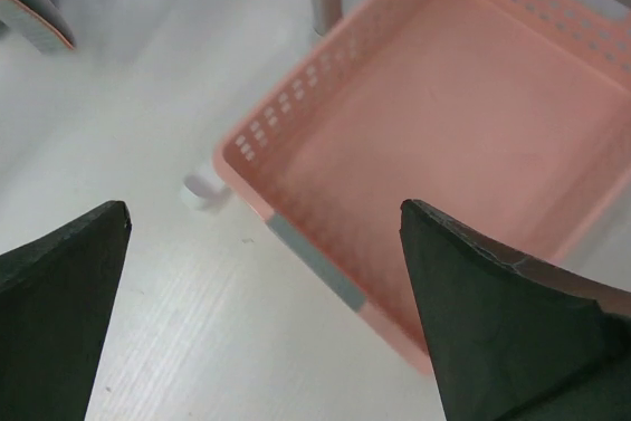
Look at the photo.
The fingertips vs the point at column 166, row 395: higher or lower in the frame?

Higher.

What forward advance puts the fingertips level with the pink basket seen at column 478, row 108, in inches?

8 inches.

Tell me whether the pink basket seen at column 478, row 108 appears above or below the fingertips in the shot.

Above.

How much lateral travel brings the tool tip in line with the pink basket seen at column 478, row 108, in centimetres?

Right: 18 centimetres.

